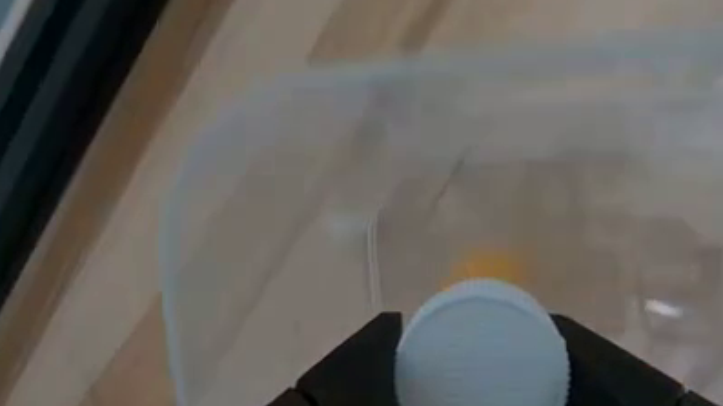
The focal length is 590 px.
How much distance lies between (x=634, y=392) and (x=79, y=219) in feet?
0.528

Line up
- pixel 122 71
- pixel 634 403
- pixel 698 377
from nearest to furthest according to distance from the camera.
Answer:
pixel 634 403 → pixel 698 377 → pixel 122 71

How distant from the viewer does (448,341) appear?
0.086 meters

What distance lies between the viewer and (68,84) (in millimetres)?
155

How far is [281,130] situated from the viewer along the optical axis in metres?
0.162

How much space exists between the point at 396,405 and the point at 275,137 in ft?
0.299

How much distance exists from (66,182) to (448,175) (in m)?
0.110

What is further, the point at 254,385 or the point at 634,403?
the point at 254,385

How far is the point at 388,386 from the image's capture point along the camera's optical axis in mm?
84

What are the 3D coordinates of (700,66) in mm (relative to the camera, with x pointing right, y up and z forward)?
(81, 33, 135)

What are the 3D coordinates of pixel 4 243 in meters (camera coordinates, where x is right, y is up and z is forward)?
(-0.098, -0.011, 0.172)

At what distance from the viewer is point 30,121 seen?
0.157m

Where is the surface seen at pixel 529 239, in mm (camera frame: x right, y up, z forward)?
(43, -9, 147)

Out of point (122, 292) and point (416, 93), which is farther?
point (122, 292)

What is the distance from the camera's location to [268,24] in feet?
0.530

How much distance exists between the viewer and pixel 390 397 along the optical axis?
8.5 cm

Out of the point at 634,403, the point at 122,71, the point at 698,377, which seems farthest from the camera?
the point at 122,71

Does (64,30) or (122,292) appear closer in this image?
(64,30)

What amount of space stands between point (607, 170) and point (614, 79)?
0.022m

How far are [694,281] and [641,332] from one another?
0.018 m

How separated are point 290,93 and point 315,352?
0.232 ft

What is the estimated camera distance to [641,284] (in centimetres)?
14.0

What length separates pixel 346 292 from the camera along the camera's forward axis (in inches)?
6.32
